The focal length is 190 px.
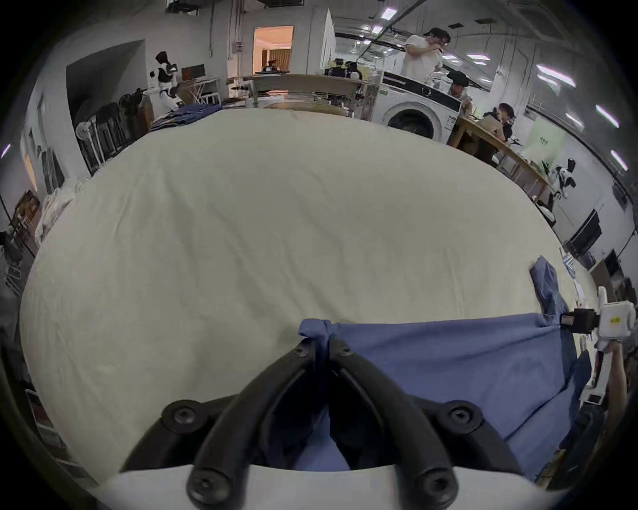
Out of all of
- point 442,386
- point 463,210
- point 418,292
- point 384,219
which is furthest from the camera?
point 463,210

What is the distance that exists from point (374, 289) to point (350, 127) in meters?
0.586

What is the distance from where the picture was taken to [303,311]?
6.18 inches

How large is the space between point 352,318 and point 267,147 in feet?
1.210

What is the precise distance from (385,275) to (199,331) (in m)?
0.185

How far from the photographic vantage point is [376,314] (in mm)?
162

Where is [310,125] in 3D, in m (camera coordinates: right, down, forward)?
(-0.025, -0.394, 0.488)

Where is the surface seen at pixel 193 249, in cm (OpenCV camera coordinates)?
(-13.8, -0.7, 18.0)

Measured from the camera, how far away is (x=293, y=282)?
6.79 inches

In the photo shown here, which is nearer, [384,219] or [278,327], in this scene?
[278,327]

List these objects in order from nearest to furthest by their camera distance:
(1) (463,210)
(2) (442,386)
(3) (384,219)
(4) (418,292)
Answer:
(2) (442,386) < (4) (418,292) < (3) (384,219) < (1) (463,210)

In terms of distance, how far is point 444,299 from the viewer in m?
0.177

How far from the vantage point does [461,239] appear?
0.244 metres

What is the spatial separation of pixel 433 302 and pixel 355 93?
4.688 ft

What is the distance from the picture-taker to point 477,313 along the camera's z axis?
0.169m

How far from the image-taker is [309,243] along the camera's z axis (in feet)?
0.664

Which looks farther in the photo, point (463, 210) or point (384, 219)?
point (463, 210)

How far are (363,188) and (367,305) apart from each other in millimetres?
193

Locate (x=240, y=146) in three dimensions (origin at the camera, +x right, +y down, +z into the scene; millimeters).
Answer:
(-172, -237, 345)

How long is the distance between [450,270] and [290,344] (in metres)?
0.206

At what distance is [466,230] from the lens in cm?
26.1

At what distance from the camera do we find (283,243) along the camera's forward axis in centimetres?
19.8

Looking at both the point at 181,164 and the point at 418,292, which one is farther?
the point at 181,164
